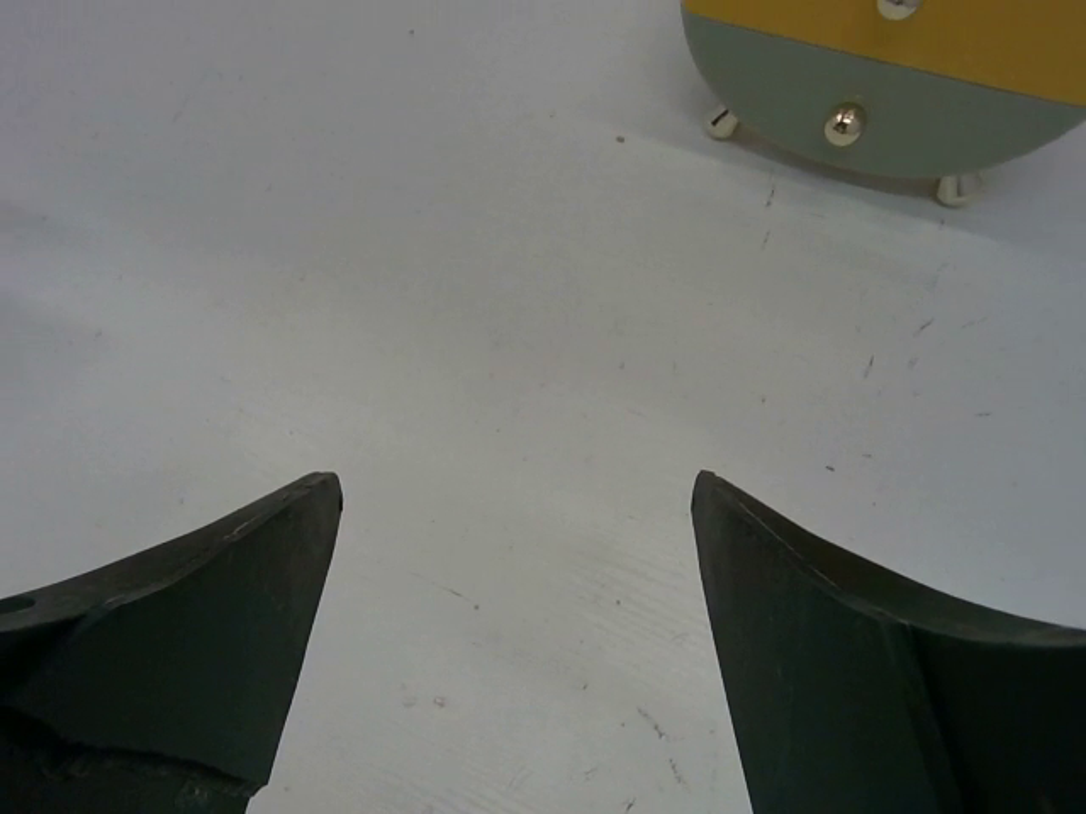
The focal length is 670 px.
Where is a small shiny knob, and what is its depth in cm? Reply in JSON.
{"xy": [845, 122], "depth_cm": 37.2}
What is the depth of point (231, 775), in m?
0.101
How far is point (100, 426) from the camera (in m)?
0.406
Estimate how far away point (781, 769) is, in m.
0.097
